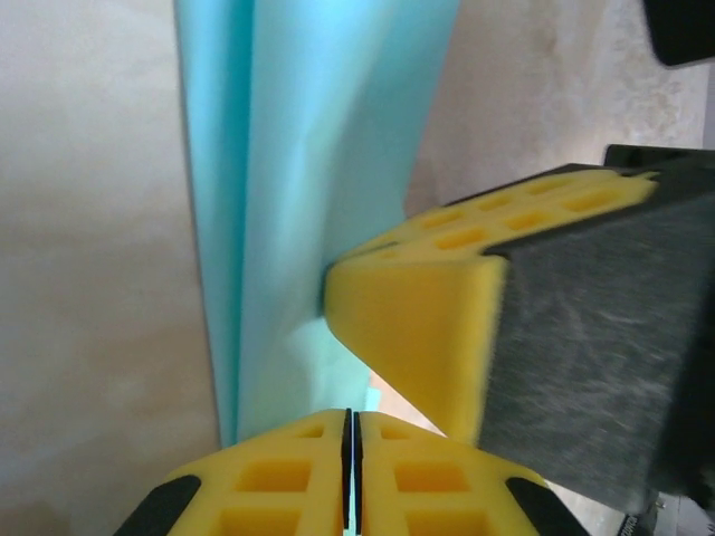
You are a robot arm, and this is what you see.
Question: how far between pixel <416, 155> and pixel <708, 284>
(in centimeters)
Answer: Estimated: 7.1cm.

Question: Give me the range from the camera to pixel <201, 37>. (in centimeters)
Answer: Its depth is about 7.2cm.

Question: Tell me the distance between the paper at <303, 168> and pixel <385, 443>. (in centimeters)
Answer: 5.2cm

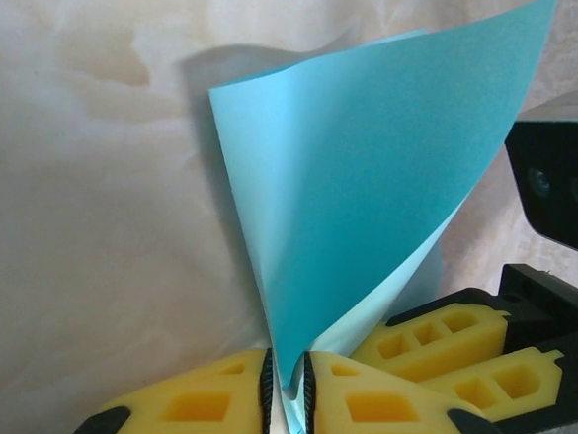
Question: how far between the paper at <371, 184> and pixel <508, 183>
(in centimeters)
Answer: Estimated: 15.9cm.

Question: Give me the range from the camera to the paper at <371, 184>. (in centimeters)
Answer: Its depth is about 10.0cm.

Question: Tell me the distance between pixel <467, 13> and pixel <142, 414>. (in centimeters)
Answer: 17.2cm

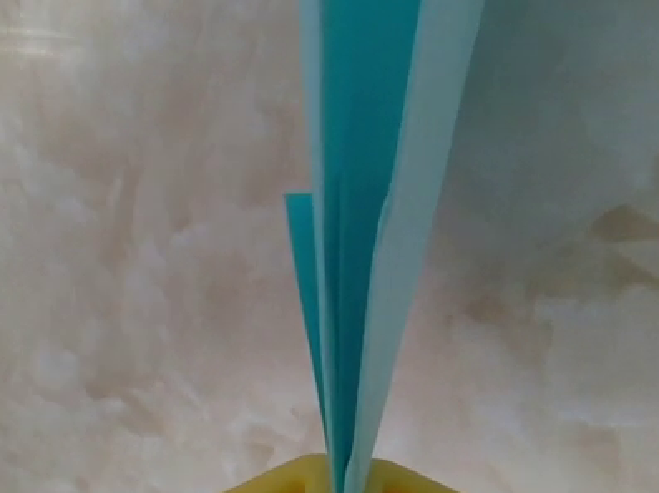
Question: how far between pixel <292, 100> and pixel <186, 209>
(in centimeters)
Answer: Estimated: 5.8cm.

Question: Give me the range from the camera to pixel <595, 286>. (in centimeters)
Answer: Its depth is about 13.7cm.

Question: Tell me the distance between pixel <603, 200> and pixel <435, 375>. (in centimeters)
Answer: 6.1cm

